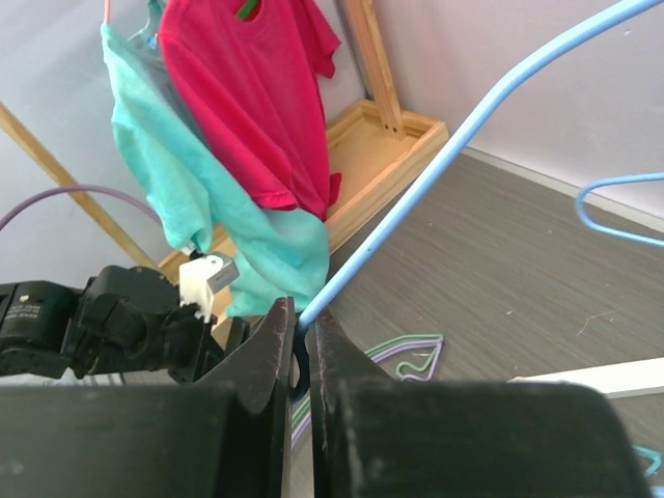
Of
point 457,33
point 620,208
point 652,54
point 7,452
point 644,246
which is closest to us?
point 7,452

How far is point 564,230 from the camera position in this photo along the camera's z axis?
0.64 metres

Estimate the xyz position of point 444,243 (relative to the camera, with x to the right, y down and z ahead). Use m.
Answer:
(0.172, -0.009, 0.697)

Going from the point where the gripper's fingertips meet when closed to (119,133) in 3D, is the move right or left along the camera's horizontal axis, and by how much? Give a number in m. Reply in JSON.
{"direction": "left", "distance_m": 0.181}

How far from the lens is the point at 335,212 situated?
2.449 feet

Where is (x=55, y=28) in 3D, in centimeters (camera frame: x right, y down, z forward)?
(-38.3, -30.6, 60.1)

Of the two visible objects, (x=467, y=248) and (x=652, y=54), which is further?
(x=467, y=248)

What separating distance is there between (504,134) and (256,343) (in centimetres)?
73.1

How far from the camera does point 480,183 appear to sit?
0.75m

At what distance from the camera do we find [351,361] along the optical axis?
3.55 inches

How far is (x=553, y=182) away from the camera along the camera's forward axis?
701 millimetres

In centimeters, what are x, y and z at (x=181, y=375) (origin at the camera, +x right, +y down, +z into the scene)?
(-16.2, 13.5, 47.0)

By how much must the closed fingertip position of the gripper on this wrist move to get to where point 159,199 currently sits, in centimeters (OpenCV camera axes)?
(-16.4, -7.0, 29.6)

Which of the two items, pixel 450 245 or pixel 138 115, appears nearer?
pixel 138 115

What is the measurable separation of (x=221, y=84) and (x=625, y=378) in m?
0.53

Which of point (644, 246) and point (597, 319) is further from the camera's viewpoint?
point (644, 246)

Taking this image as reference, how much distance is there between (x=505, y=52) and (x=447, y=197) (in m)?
0.23

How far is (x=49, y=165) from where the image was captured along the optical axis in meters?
0.53

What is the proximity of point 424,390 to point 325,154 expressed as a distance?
75.3 centimetres

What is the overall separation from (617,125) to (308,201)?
1.368 ft

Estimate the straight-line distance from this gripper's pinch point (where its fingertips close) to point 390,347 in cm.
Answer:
48.2

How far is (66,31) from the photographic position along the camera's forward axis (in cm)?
61.0

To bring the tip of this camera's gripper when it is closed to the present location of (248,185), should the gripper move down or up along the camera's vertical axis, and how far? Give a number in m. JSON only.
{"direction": "up", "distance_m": 0.093}

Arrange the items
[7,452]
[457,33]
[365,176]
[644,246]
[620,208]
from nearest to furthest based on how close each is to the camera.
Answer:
[7,452], [644,246], [620,208], [457,33], [365,176]

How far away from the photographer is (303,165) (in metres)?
0.72

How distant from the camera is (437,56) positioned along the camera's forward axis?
741 mm

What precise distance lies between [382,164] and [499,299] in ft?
1.19
